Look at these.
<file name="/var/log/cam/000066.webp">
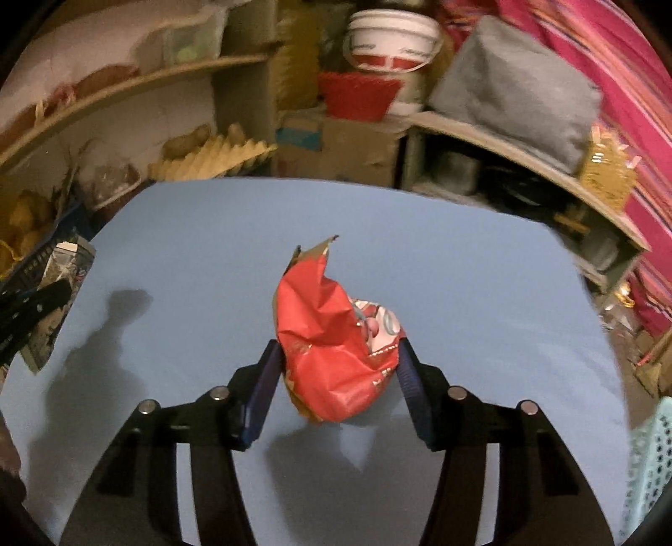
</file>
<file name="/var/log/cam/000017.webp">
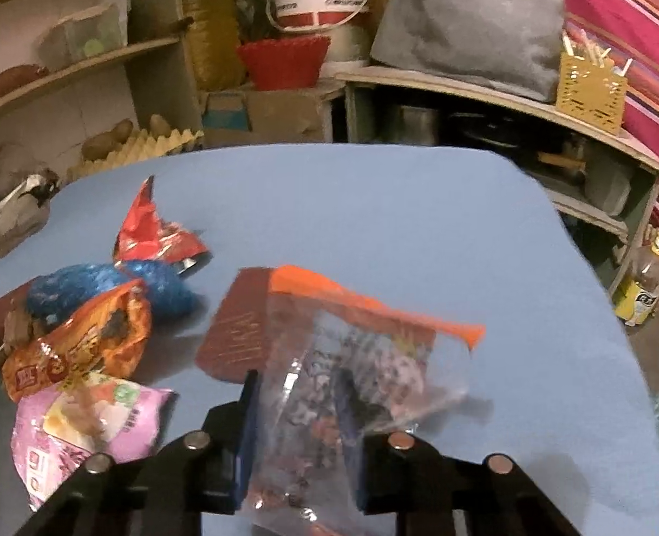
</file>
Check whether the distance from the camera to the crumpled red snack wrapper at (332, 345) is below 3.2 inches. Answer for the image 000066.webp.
Nope
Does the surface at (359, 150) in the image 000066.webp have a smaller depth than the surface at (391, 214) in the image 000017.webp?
Nope
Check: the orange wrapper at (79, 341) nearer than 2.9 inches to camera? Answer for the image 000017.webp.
Nope
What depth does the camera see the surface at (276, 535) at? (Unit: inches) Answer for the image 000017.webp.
4.1 inches
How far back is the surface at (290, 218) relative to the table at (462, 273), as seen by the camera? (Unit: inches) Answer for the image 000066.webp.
1.8 inches
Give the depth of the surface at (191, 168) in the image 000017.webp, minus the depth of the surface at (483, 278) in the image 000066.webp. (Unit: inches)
6.2 inches
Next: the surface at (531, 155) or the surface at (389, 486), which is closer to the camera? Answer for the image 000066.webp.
The surface at (389, 486)
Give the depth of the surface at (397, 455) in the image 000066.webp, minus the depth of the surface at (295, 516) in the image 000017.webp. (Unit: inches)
1.5 inches
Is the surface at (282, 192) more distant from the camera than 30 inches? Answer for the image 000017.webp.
Nope
